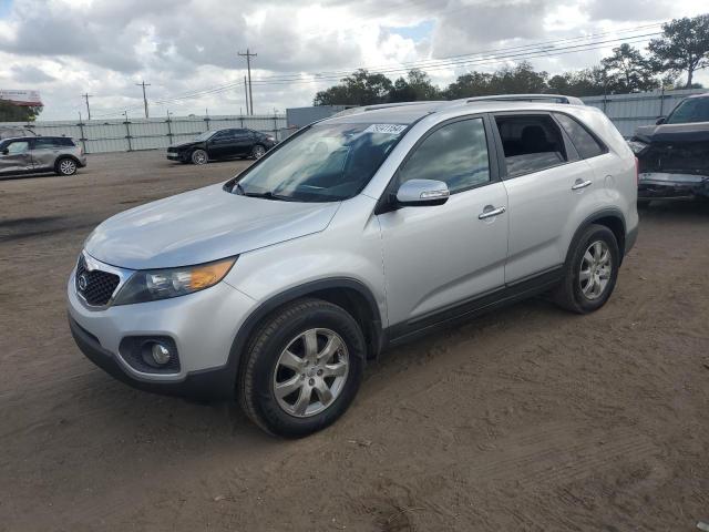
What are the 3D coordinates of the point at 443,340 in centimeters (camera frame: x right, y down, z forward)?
(68, 57, 462)

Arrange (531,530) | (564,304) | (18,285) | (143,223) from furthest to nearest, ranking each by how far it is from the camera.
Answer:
(18,285) → (564,304) → (143,223) → (531,530)

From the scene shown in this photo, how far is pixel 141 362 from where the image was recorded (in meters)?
3.01

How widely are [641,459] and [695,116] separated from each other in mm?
8158

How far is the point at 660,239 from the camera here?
25.2 feet

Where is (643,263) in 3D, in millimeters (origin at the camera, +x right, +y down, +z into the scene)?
(3150, -30, 6590)

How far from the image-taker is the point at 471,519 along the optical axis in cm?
266

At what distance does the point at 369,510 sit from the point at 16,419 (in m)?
2.32

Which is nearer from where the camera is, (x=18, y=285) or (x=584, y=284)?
(x=584, y=284)

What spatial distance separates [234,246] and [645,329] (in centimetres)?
334

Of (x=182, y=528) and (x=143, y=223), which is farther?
(x=143, y=223)

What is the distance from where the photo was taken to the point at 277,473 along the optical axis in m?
3.06

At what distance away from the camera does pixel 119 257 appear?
125 inches

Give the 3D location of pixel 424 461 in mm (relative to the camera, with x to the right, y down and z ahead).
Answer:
(360, 1000, 3086)

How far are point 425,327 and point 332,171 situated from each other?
45.7 inches

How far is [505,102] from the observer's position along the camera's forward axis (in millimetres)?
4492

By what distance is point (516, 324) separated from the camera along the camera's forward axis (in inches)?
192

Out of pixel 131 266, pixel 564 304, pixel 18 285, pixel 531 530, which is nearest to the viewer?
pixel 531 530

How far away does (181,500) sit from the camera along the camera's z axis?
2.89 metres

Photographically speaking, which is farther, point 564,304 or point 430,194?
point 564,304

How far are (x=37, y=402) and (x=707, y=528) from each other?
3.77 m

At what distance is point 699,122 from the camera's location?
894 centimetres

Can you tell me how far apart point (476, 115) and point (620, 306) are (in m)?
2.27
